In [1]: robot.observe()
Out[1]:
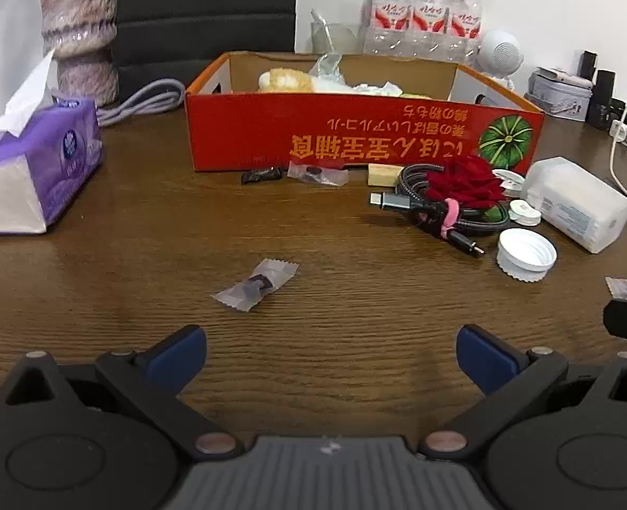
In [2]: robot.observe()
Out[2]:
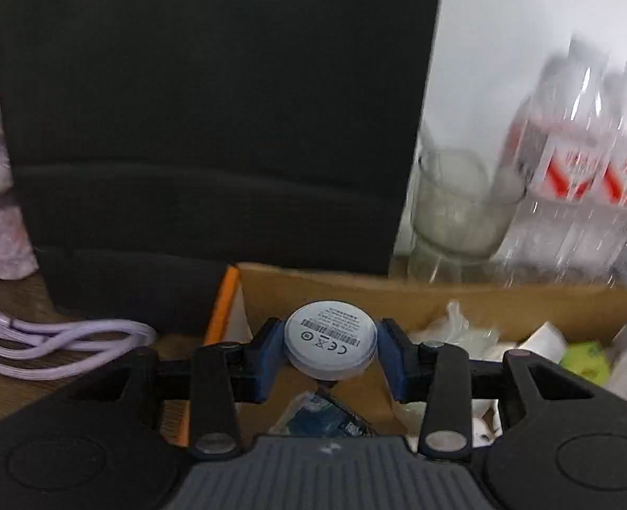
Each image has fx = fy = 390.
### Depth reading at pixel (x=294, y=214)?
Roughly 21.6 cm from the viewpoint.

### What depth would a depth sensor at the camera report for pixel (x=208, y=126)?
Roughly 18.8 cm from the viewpoint.

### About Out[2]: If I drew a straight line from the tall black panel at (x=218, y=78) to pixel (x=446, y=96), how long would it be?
roughly 18.5 cm

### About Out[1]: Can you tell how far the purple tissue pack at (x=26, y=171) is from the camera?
About 21.9 cm from the camera.

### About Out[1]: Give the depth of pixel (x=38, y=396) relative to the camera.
Somewhere near 7.6 cm.

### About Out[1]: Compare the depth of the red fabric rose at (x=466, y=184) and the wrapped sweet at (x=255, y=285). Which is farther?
The red fabric rose is deeper.

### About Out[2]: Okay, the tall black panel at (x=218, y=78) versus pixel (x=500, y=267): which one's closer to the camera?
The tall black panel at (x=218, y=78) is the nearer one.

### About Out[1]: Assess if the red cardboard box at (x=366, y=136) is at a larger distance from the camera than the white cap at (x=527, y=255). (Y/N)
Y.

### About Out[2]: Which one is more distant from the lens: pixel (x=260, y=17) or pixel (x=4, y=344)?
Pixel (x=4, y=344) is the farther one.

